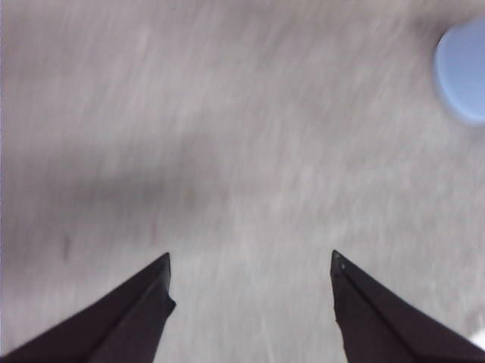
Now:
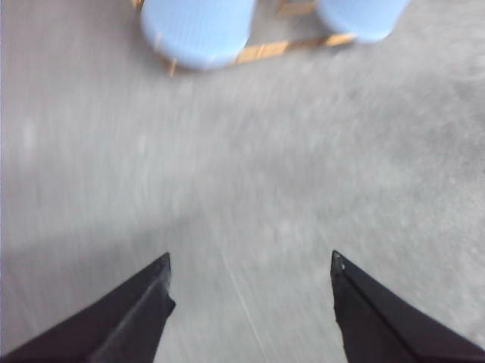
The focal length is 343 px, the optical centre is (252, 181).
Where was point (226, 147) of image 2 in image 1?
[254, 62]
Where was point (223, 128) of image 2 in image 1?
[254, 37]
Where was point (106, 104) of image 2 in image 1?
out of view
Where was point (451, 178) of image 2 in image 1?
out of view
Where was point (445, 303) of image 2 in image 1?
[459, 281]
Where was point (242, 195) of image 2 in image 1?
[265, 127]
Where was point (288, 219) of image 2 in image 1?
[312, 164]
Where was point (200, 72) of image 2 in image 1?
out of view
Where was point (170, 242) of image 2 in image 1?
[168, 170]
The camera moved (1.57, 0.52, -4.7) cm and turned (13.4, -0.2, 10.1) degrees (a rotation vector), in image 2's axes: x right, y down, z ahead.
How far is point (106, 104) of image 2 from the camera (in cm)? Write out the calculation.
Same point in image 1: out of view, so can't triangulate
Depth by eye ≈ 27.9 cm
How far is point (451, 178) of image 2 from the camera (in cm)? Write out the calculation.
Same point in image 1: out of view, so can't triangulate
Depth by eye ≈ 35.9 cm
